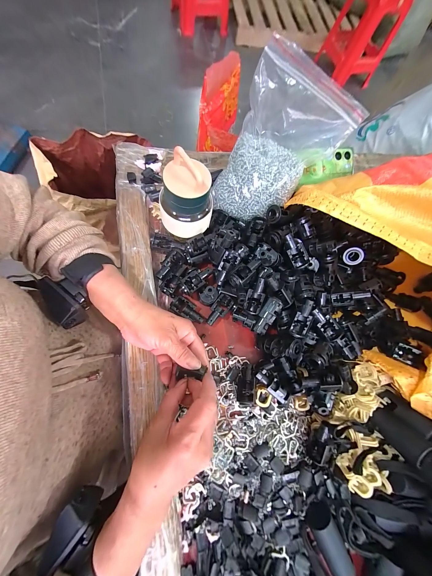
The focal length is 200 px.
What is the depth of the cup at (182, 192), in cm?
27.8
